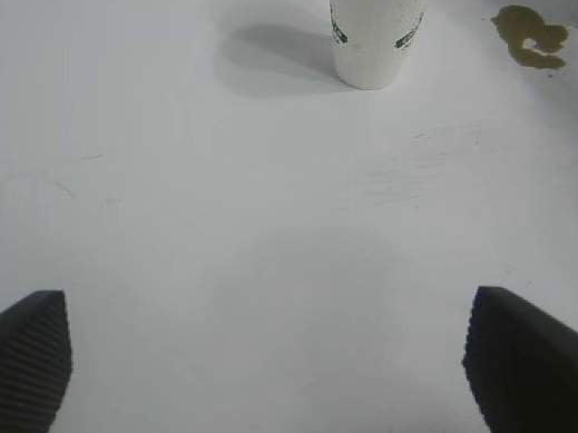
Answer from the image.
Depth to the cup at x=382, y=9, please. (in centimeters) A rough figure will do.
39
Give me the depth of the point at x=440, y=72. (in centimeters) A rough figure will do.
49
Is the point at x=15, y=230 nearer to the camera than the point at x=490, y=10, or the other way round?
point at x=15, y=230
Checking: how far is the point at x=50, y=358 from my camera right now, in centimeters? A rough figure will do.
11
